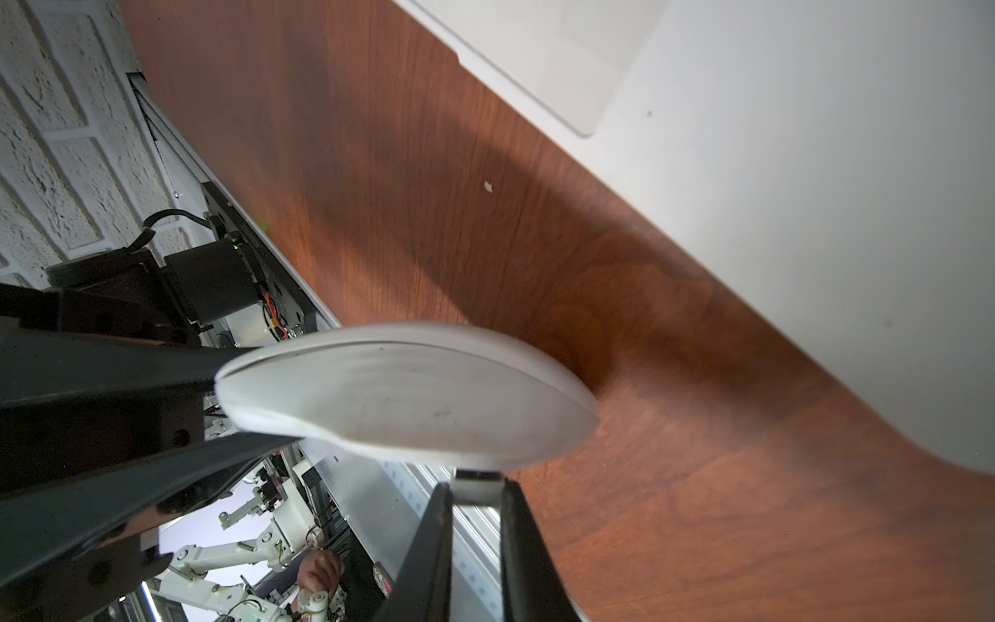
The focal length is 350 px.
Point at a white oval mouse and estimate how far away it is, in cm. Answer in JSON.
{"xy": [412, 392], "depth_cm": 8.1}
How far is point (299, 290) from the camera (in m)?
0.292
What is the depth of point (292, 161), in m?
0.207
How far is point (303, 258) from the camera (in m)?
0.258
